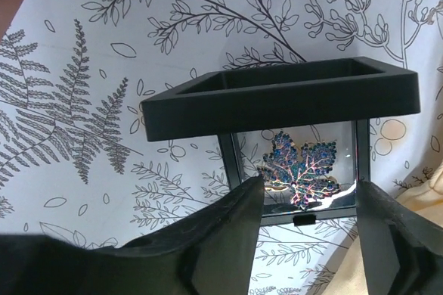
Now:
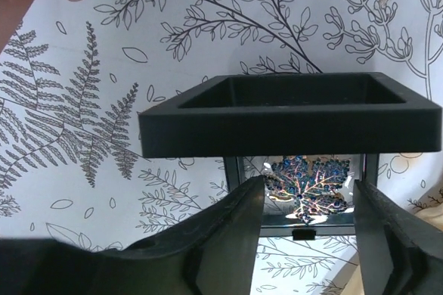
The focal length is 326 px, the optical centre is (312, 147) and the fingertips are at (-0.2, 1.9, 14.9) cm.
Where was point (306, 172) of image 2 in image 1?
[296, 159]
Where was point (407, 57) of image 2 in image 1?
[384, 42]
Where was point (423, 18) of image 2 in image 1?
[397, 5]
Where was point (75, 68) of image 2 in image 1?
[65, 65]
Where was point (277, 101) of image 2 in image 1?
[266, 83]
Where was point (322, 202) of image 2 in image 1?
[316, 186]
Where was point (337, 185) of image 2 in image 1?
[327, 168]
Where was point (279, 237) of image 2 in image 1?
[273, 225]
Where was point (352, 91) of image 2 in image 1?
[337, 72]
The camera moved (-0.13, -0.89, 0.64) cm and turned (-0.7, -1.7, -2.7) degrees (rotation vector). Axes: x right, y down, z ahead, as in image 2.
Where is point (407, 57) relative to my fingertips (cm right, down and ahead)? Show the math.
Match in image 1: (384, 42)
Lens distortion: small
With the camera's turn undone = (384, 42) rotated by (0.7, 1.7, 2.7) degrees = (400, 41)
Disparity in y = 41 - 57 = -16 px
Pixels from centre = 41 - 147 = -106 px
Depth = (focal length · move down - pixels from centre · move ahead) / disparity = (326 · (-0.89) - (-106) · 0.64) / (-16) = (-290.14 - (-67.84)) / (-16) = -222.3 / (-16) = 13.9 cm
Right of the camera = (x - centre x) · depth / focal length = (407 - 312) · 13.9 / 326 = 4.1 cm
Down from the camera = (y - centre y) · depth / focal length = (57 - 147) · 13.9 / 326 = -3.8 cm
From the fingertips = (right, down, depth) - fingertips = (4.1, -3.8, 13.9) - (-0.2, 1.9, 14.9) = (4.3, -5.7, -1.0) cm
Would closing now pinch that exact spot? no
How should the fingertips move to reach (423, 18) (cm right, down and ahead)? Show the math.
Match in image 1: (397, 5)
Lens distortion: small
With the camera's turn undone = (397, 5) rotated by (0.7, 1.7, 2.7) degrees = (415, 3)
Disparity in y = 3 - 18 = -15 px
Pixels from centre = 3 - 147 = -144 px
Depth = (focal length · move down - pixels from centre · move ahead) / disparity = (326 · (-0.89) - (-144) · 0.64) / (-15) = (-290.14 - (-92.16)) / (-15) = -197.98 / (-15) = 13.2 cm
Right of the camera = (x - centre x) · depth / focal length = (423 - 312) · 13.2 / 326 = 4.5 cm
Down from the camera = (y - centre y) · depth / focal length = (18 - 147) · 13.2 / 326 = -5.2 cm
From the fingertips = (right, down, depth) - fingertips = (4.5, -5.2, 13.2) - (-0.2, 1.9, 14.9) = (4.7, -7.1, -1.7) cm
Would closing now pinch that exact spot? no
